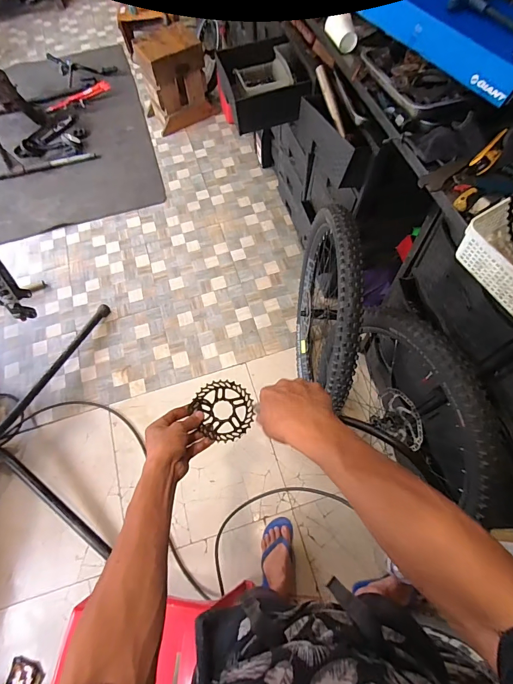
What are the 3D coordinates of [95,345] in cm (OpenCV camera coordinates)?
(-71.1, 1.6, 158.4)

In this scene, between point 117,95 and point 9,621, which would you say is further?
point 117,95

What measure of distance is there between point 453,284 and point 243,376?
90.8 centimetres

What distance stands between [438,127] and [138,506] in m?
0.933

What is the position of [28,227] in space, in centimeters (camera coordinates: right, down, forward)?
(-118.5, -59.5, 185.9)

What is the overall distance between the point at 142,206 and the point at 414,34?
150.8 centimetres

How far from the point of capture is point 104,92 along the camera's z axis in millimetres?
2266

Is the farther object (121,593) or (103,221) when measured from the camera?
(103,221)

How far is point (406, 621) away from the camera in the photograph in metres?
0.585

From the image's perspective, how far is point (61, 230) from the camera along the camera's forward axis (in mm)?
1872

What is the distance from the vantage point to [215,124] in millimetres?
2179

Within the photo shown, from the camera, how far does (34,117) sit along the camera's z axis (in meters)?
2.101

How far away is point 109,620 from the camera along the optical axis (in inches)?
13.73

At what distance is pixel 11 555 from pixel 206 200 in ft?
5.797

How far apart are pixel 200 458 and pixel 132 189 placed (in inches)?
58.89

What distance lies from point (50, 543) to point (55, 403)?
0.520m

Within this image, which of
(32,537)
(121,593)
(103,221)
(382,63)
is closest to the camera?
(121,593)

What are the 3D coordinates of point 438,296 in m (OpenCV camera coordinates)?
(0.448, -0.112, 0.881)

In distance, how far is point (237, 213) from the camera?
1.880m

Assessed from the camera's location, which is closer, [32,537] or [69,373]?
[32,537]

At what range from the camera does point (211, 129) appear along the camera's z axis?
2159 mm

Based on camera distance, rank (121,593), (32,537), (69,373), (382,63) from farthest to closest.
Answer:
(69,373) > (32,537) > (382,63) > (121,593)

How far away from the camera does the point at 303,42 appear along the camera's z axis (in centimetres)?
118.9
